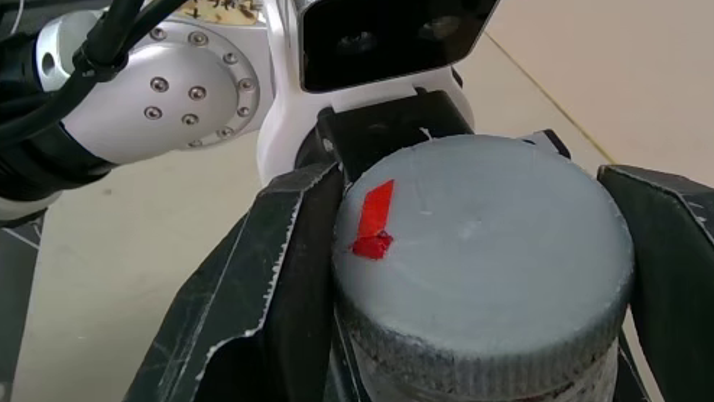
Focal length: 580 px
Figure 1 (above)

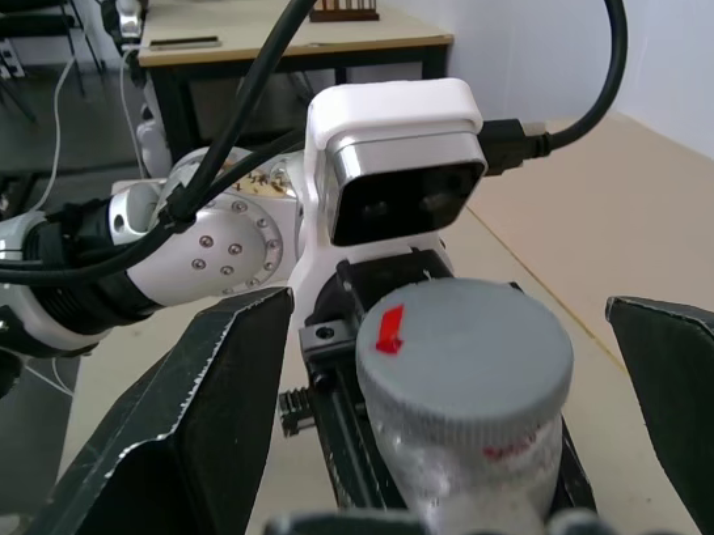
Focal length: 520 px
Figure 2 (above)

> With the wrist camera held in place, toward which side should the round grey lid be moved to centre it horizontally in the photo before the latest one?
left
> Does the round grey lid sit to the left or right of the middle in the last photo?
right
